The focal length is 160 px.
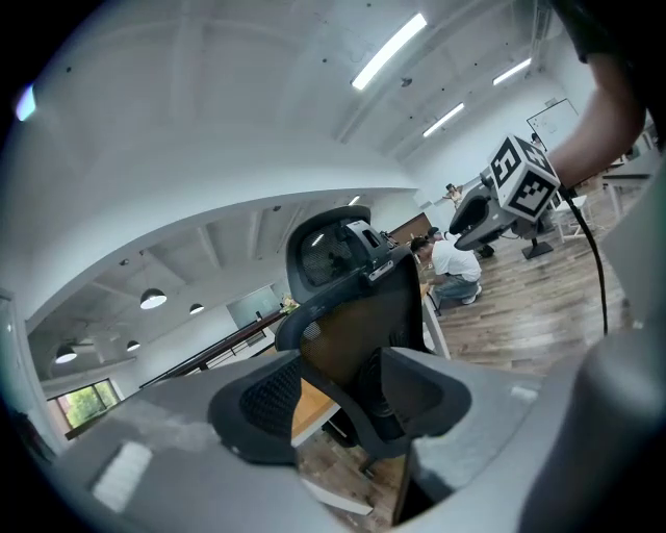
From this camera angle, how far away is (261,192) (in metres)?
1.512
